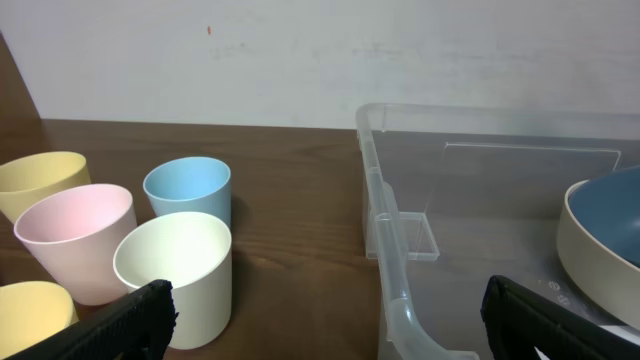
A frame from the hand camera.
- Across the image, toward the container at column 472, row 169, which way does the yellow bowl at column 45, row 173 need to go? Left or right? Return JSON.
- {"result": "right"}
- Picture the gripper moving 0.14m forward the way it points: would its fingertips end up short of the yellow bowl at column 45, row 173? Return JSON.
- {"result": true}
